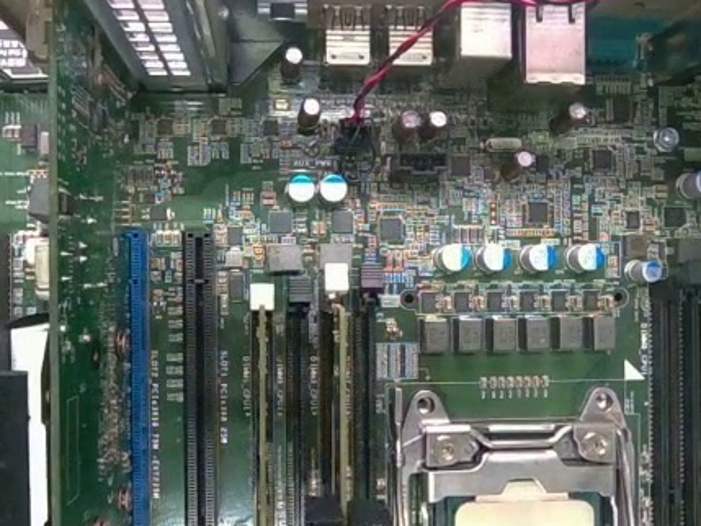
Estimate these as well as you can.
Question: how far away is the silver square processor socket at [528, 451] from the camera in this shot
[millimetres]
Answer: 198 mm.

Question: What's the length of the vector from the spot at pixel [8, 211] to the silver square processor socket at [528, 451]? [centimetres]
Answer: 17.2 cm.

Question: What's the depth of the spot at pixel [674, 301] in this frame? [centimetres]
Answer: 20.5 cm.

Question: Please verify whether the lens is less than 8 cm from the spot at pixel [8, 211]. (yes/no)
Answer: No.

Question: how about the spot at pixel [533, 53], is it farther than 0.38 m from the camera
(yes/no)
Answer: No.

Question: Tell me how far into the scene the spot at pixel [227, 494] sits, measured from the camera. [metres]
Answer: 0.191 m.

